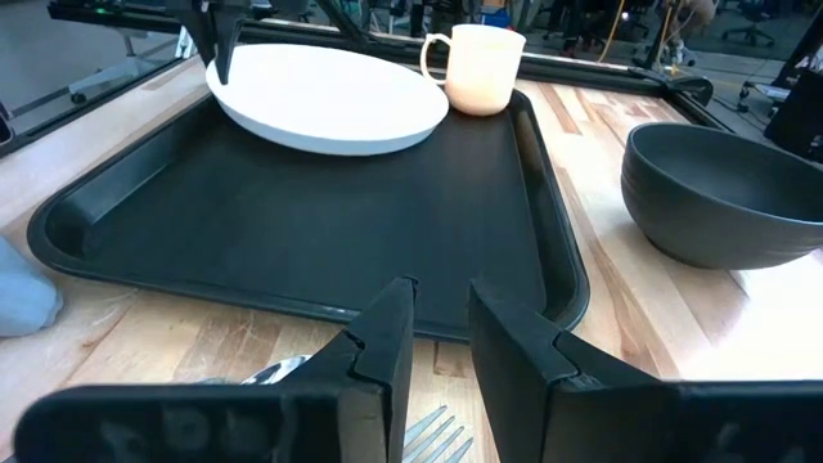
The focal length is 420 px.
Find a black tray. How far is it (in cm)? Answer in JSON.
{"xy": [323, 207], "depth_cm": 34.2}
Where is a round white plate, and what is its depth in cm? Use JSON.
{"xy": [328, 93], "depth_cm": 53.6}
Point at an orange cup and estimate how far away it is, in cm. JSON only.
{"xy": [479, 67], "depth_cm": 47.6}
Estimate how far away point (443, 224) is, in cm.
34.2
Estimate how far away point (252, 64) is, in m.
0.500
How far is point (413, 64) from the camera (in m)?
0.669
